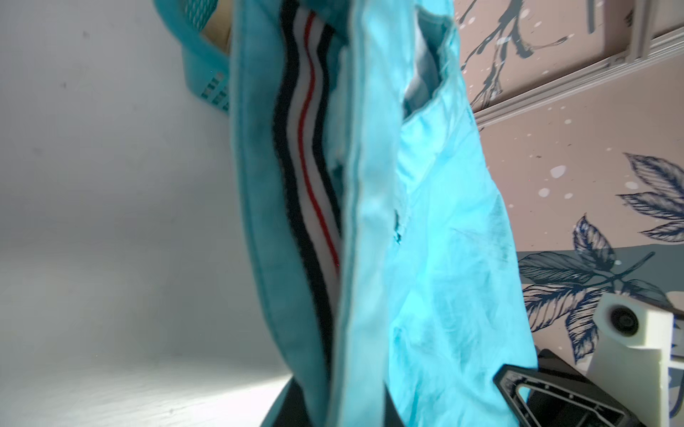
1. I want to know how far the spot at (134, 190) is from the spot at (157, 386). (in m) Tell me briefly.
Somewhere around 0.155 meters.
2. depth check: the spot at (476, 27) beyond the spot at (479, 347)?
Yes
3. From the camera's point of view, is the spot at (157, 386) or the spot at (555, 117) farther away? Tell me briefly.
It would be the spot at (555, 117).
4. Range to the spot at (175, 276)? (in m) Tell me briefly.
Around 0.218 meters.
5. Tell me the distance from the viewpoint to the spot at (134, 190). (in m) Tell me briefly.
The depth is 0.207 meters.
